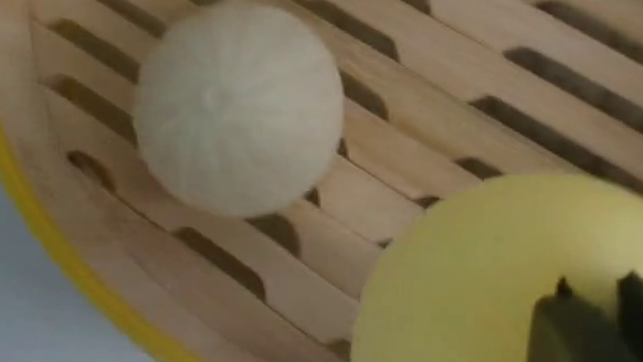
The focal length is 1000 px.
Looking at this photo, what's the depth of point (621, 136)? 250 mm
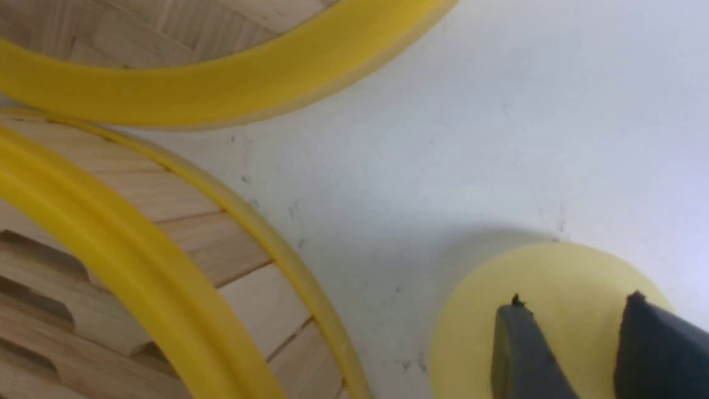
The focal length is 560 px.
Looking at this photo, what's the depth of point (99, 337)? 143 mm
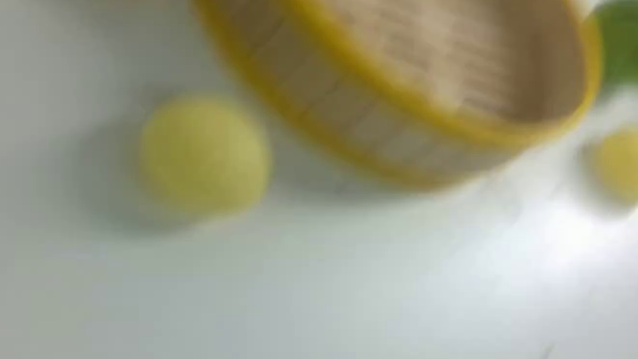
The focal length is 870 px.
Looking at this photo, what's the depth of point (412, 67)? 451 mm
